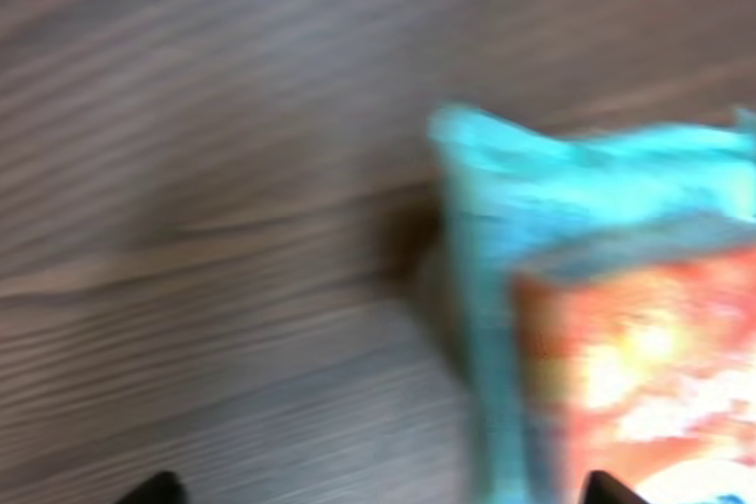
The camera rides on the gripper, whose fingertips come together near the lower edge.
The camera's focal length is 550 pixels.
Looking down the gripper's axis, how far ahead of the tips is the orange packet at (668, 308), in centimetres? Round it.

Roughly 2cm

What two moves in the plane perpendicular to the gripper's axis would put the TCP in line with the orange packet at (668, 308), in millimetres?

Right: 56mm, then up: 27mm

